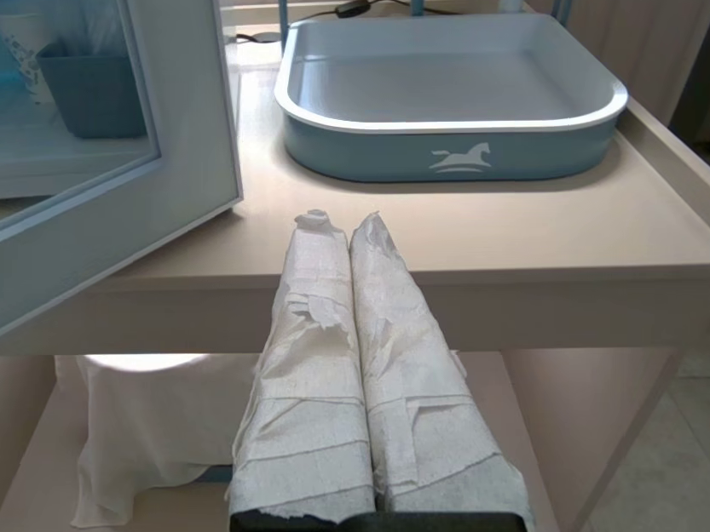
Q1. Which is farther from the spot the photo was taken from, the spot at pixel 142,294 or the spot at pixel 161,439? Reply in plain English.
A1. The spot at pixel 161,439 sits farther back.

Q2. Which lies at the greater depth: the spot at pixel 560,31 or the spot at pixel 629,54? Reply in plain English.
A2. It would be the spot at pixel 629,54.

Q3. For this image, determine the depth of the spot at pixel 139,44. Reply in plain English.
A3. Its depth is about 36.8 cm.

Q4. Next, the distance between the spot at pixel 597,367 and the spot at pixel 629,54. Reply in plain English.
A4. 65.5 cm or so.

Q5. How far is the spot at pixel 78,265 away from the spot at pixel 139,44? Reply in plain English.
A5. Around 16.6 cm.

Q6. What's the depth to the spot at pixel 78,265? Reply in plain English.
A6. The depth is 40.1 cm.

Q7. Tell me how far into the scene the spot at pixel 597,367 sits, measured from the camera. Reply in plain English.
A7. Estimated at 69.1 cm.

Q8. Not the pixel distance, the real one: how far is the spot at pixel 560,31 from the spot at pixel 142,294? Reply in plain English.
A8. That's roughly 60.2 cm.

